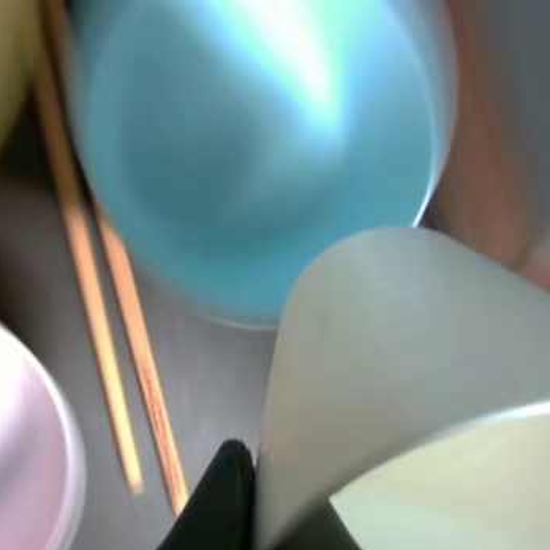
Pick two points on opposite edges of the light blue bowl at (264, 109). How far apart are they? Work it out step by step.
True size ≈ 12.3 cm
Edge pixels: (82, 162), (443, 162)
Size in the image = 443 − 82 = 361 px
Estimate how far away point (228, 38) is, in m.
0.19
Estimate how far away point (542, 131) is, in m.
0.23
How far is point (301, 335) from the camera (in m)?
0.10
